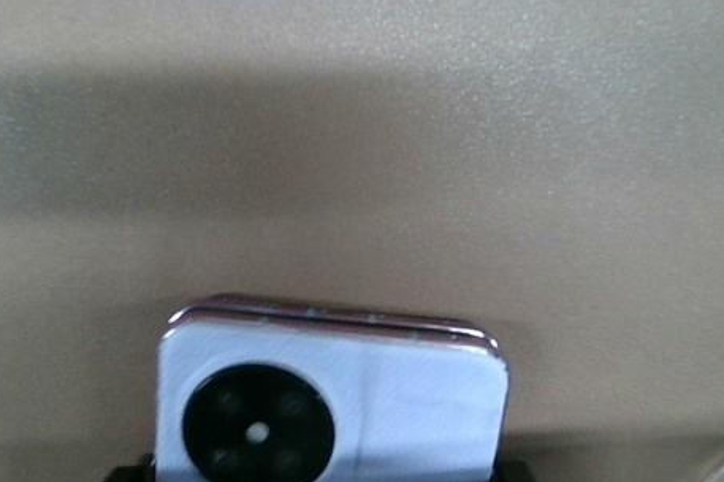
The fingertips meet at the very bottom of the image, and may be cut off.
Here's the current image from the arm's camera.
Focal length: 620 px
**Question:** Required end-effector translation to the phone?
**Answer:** I'd say 0.003m right, 0.023m up and 0.029m back.

